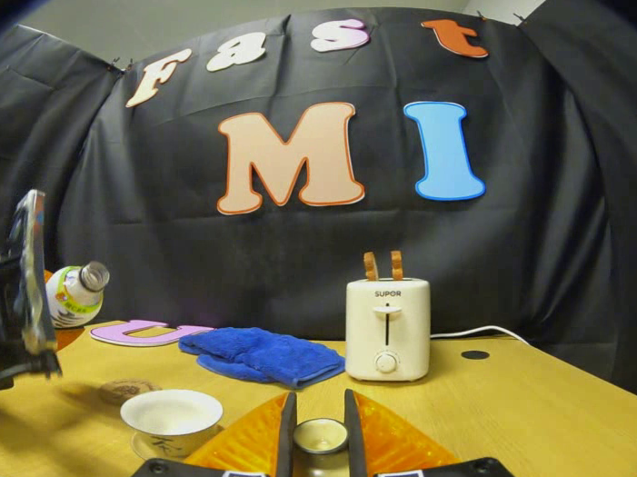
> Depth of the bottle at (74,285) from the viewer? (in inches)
9.7
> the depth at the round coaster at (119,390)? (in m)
0.315
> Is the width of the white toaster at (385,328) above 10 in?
no
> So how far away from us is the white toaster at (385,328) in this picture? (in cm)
40.7
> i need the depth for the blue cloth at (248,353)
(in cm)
49.5
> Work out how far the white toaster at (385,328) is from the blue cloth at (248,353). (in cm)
25.6
